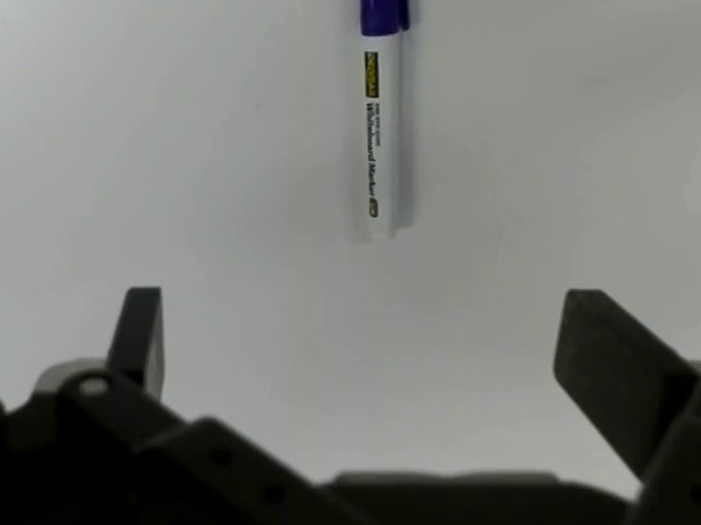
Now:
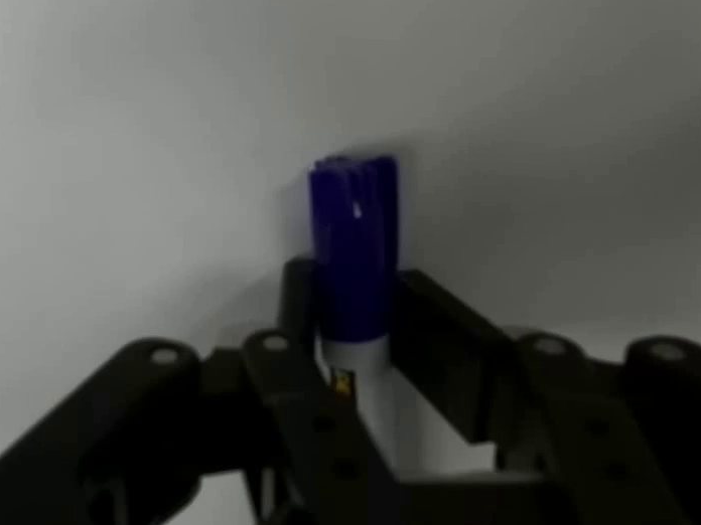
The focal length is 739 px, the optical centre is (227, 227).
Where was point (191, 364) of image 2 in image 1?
on the gripper
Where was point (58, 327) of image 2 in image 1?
[201, 30]
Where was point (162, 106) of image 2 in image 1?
out of view
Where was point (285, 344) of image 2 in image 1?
on the gripper
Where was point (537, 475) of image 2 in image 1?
on the gripper
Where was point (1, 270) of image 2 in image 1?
out of view
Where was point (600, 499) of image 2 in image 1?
on the gripper
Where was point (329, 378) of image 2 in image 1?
on the gripper
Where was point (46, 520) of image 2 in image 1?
on the gripper
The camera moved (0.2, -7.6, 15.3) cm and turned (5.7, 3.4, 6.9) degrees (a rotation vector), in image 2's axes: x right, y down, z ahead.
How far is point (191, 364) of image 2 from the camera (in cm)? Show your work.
Same point in image 1: it moves with the camera, so can't triangulate
Estimated depth ≈ 11.9 cm
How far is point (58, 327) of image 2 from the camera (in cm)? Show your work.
Same point in image 1: (201, 30)
Lens distortion: small
With the camera's turn undone = (201, 30) rotated by (-5.7, -3.4, -6.9) degrees = (139, 113)
Disparity in y = 113 - 327 = -214 px
Pixels from centre = 113 - 227 = -114 px
Depth = (focal length · move down - pixels from centre · move ahead) / disparity = (739 · (-7.6) - (-114) · 15.3) / (-214) = (-5616.4 - (-1744.2)) / (-214) = -3872.2 / (-214) = 18.1 cm
